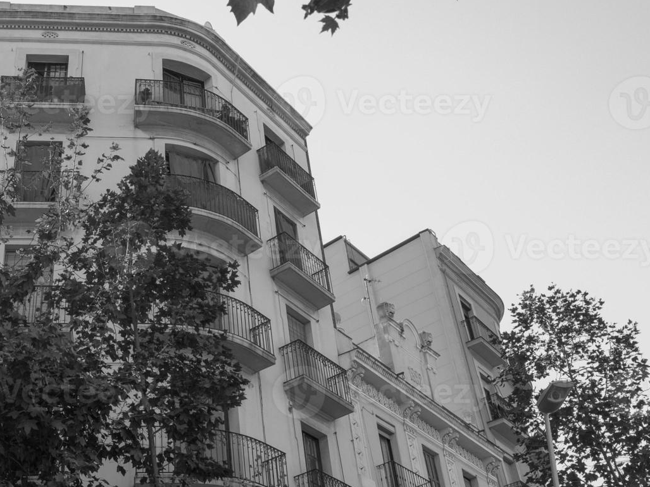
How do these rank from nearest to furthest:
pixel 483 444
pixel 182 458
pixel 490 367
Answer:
pixel 182 458 < pixel 483 444 < pixel 490 367

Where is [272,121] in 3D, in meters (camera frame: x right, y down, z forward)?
(-1.49, -3.44, 24.92)

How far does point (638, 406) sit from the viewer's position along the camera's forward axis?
2103 centimetres

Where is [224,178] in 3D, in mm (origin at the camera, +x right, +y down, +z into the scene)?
(-2411, -1553, 21035)

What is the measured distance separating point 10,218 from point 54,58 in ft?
17.4

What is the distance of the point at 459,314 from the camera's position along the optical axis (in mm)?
30366

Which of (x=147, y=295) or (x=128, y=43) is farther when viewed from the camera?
(x=128, y=43)

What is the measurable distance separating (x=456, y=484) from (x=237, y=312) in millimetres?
9003

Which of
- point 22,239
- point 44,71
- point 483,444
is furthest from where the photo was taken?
point 483,444

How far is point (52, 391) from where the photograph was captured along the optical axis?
36.9ft

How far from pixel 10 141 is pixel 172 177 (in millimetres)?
3678

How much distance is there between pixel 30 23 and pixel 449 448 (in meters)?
15.7

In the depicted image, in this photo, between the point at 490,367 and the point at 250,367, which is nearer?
the point at 250,367

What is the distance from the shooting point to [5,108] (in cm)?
1501

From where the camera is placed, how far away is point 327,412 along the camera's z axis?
19515 millimetres

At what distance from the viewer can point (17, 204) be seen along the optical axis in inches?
690

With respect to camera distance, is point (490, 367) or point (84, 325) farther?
point (490, 367)

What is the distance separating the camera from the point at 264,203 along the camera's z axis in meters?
22.2

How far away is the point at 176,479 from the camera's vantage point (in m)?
12.0

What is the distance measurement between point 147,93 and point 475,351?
49.3ft

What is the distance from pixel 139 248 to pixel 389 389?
1099cm

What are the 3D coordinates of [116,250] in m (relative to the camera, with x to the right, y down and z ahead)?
(-3.07, 0.10, 12.82)

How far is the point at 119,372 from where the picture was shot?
11741 millimetres
